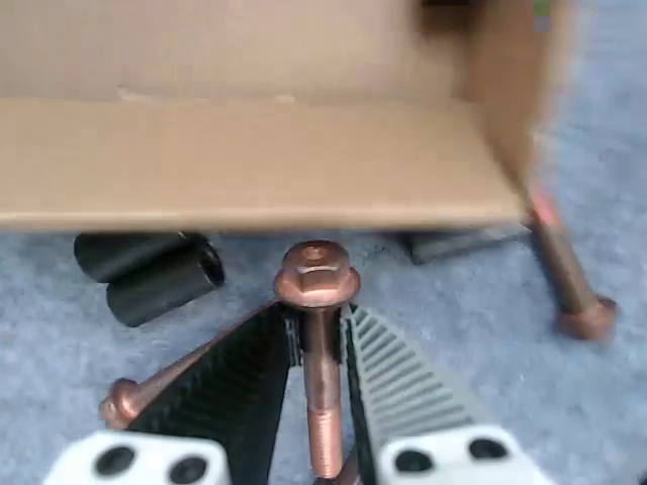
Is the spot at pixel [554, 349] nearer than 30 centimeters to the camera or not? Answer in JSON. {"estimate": true}
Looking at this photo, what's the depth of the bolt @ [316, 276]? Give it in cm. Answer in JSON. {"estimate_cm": 11.2}
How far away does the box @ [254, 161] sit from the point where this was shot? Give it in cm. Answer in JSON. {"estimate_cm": 11.2}
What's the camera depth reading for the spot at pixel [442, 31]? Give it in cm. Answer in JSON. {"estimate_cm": 13.1}
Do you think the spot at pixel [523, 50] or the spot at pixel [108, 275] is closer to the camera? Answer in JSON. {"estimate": "spot at pixel [523, 50]"}
